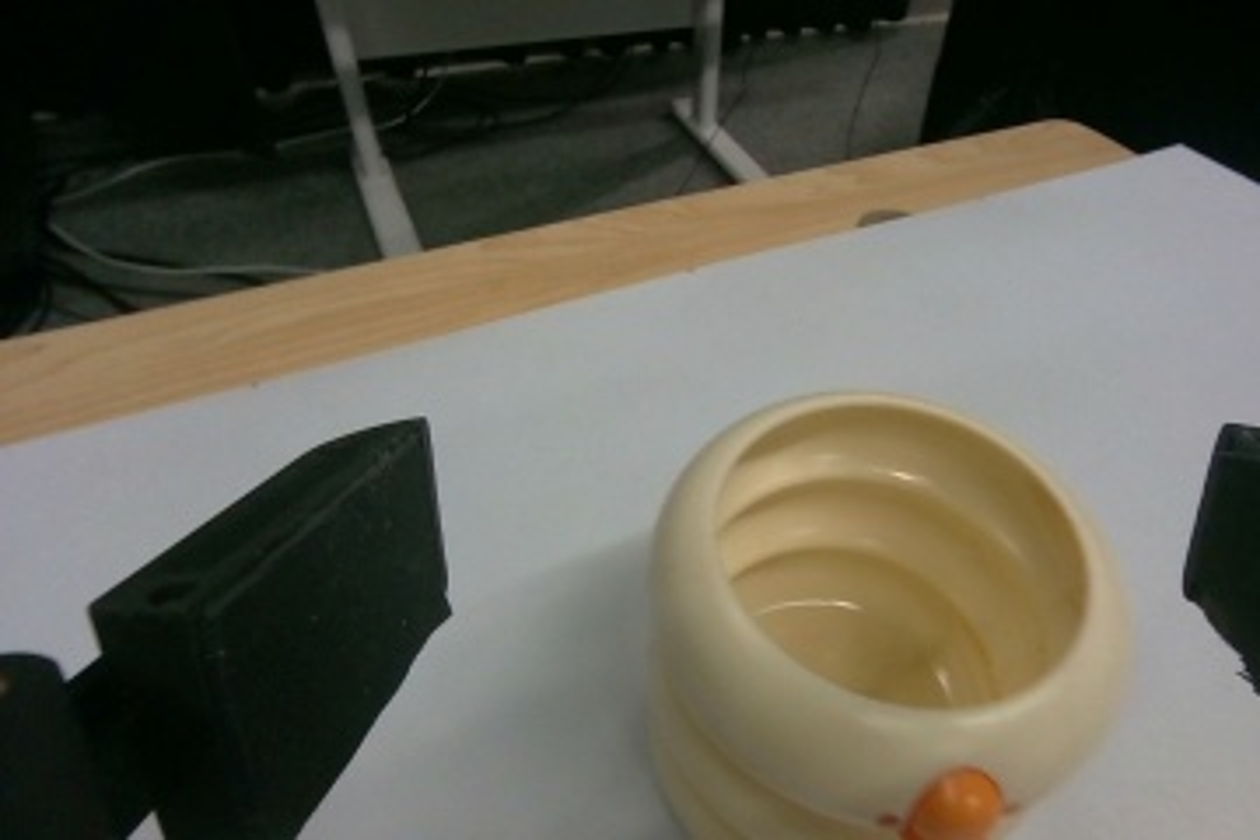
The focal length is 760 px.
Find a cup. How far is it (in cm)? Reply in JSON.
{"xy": [887, 673], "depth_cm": 23.6}
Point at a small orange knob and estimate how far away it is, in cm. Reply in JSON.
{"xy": [960, 803], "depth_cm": 12.7}
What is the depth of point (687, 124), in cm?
182.4
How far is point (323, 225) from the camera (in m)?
1.45
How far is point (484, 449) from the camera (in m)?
0.29
